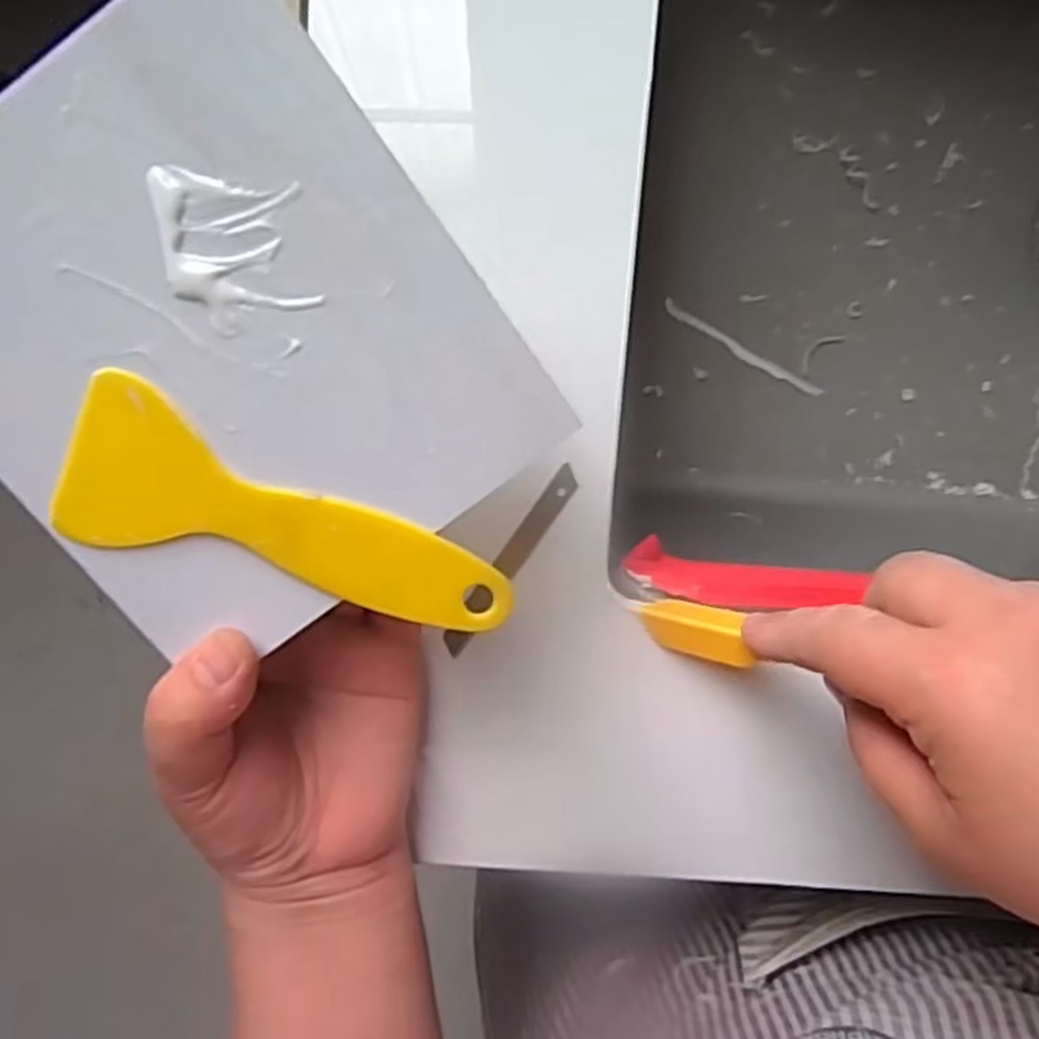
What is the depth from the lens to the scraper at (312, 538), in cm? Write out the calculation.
Edges: (66, 448), (512, 588)
True size parallel to the image plane: about 13.2 cm
Size in the image = sqrt((512 - 66)^2 + (588 - 448)^2) = 467 px
Focal length: about 850 px
Distance = focal length * true size / size in the image = 850 * 13.2 / 467 = 24.0 cm
